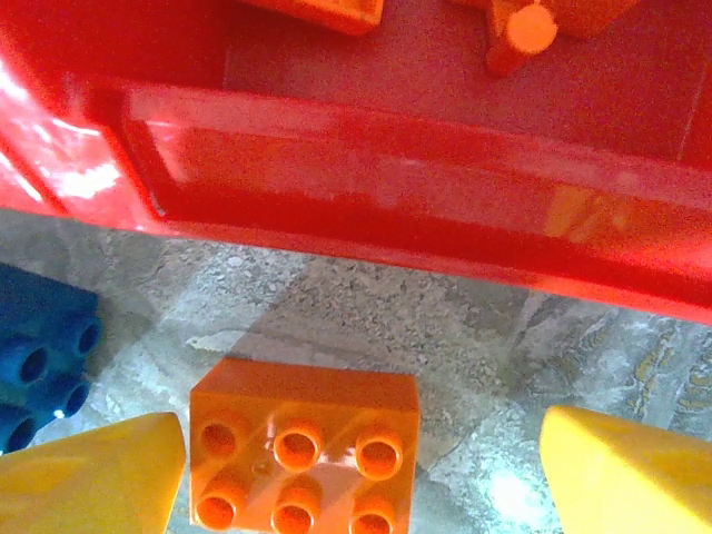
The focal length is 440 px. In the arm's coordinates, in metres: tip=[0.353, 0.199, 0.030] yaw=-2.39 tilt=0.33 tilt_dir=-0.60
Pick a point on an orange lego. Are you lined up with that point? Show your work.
Orange lego: pixel (302, 451)
Going straight down, the gripper lands at: (362, 431)
Error right in the image ≈ -0.012 m
Error up in the image ≈ -0.001 m
Image right, in the arm's axes = (cos(yaw), sin(yaw)) = (cos(-2.39), sin(-2.39)) = (-0.731, -0.683)
Image up, in the arm's axes = (-sin(yaw), cos(yaw)) = (0.683, -0.731)
Move = error right × image right + error up × image up = -0.012 × (-0.731, -0.683) + (-0.001) × (0.683, -0.731) = (0.008, 0.009) m
New position = tip + move = (0.353, 0.199) + (0.008, 0.009) = (0.361, 0.208) m
Distance to move = √(0.008² + 0.009²) = 0.012 m
Lined up (within 0.02 m)? 0.012 < 0.02, so yes
